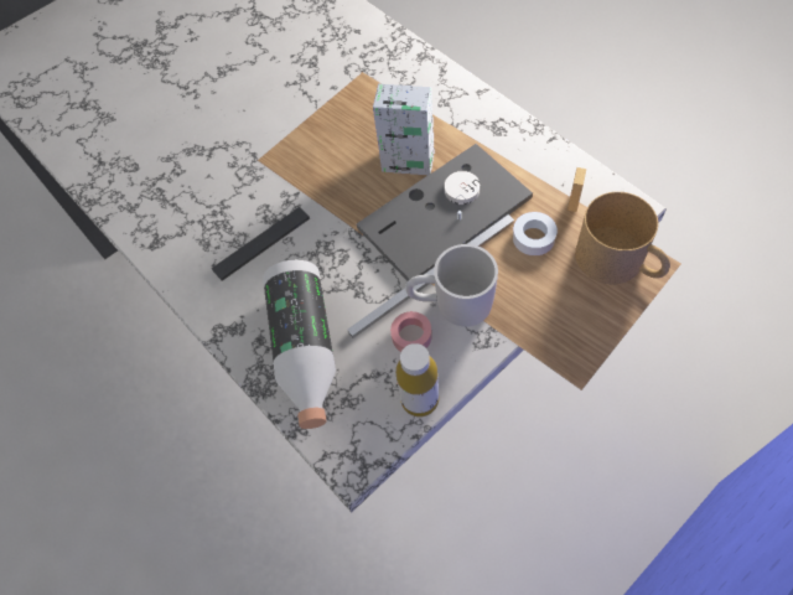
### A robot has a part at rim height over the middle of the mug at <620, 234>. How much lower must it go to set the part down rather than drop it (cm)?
About 7.4 cm

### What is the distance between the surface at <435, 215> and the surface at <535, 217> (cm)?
About 13.2 cm

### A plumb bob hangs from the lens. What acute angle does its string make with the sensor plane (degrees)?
About 60°

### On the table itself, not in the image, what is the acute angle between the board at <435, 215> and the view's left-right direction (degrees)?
About 38°

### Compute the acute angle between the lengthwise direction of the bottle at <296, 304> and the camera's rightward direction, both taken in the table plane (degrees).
About 79°

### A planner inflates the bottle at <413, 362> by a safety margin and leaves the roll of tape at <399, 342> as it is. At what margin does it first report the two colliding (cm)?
About 3.5 cm

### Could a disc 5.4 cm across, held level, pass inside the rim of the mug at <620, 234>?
Yes

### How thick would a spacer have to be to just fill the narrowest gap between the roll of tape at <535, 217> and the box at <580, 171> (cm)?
About 3.6 cm

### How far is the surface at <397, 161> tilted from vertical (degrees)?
About 0°

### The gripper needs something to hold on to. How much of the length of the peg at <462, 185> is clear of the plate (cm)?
About 1.2 cm

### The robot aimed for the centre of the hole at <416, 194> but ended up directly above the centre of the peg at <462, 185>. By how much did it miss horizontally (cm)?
About 6.3 cm

